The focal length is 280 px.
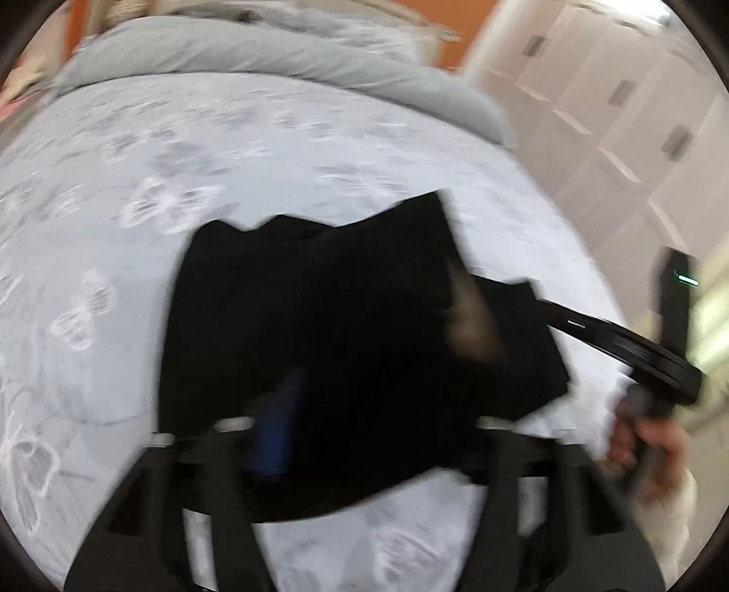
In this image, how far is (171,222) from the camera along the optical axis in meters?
0.24

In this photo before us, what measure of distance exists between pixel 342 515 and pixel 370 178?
418 millimetres

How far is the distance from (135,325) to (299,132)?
1.321 feet

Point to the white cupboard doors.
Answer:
[615,114]

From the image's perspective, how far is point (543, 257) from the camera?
490 millimetres

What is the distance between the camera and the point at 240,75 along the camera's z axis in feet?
1.82

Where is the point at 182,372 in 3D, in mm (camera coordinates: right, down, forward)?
(-124, 53, 160)

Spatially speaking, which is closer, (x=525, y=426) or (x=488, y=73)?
(x=525, y=426)

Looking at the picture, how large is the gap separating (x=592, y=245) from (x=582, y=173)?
0.42 metres

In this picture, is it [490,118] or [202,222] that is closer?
[202,222]

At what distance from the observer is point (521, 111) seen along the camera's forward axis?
54.95 inches

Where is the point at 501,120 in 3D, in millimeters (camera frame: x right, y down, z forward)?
(541, -682, 839)

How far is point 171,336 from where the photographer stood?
17.6cm

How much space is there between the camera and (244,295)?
0.20 meters

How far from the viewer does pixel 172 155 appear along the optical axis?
11.66 inches

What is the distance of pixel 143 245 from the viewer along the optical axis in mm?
215

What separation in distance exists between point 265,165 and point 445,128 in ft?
2.27

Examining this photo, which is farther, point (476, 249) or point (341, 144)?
point (341, 144)
